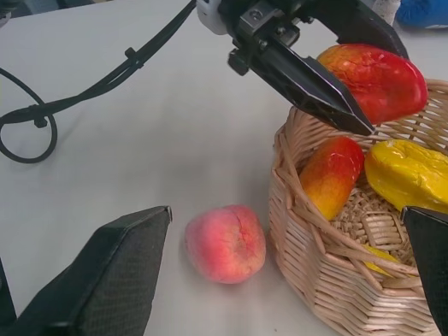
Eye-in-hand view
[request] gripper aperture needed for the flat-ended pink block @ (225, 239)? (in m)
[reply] Around 0.058 m, I'd say.
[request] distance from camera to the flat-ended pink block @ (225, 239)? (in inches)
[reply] 9.2 in from the camera.
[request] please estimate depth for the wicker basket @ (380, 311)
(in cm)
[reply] About 19.7 cm from the camera.
